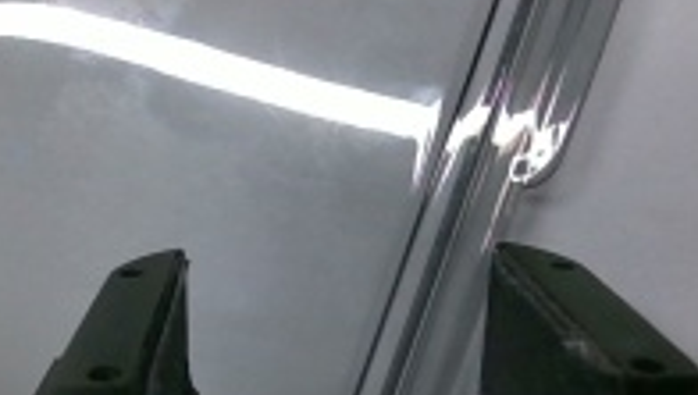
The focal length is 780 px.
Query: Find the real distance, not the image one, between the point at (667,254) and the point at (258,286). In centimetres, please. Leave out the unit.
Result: 5.9
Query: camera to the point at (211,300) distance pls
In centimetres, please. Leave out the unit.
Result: 12.5
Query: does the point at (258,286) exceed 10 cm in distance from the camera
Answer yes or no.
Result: yes
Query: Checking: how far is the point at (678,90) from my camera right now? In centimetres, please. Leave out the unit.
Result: 10.9
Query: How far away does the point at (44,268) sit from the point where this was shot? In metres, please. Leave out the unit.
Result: 0.137
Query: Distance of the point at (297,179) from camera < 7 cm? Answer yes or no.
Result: no
